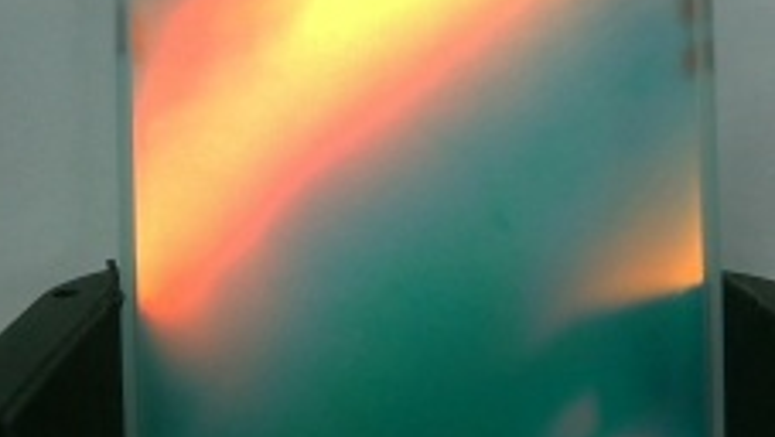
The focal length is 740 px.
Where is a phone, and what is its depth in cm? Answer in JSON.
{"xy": [421, 151], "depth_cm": 8.6}
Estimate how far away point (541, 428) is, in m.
0.087
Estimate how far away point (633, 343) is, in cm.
8.7
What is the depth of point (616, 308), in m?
0.087
